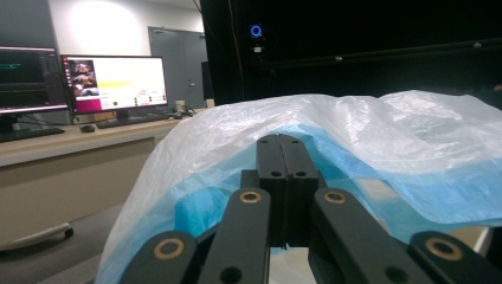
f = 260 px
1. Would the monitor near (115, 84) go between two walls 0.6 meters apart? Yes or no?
Yes.
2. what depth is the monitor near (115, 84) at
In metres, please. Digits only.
1.63
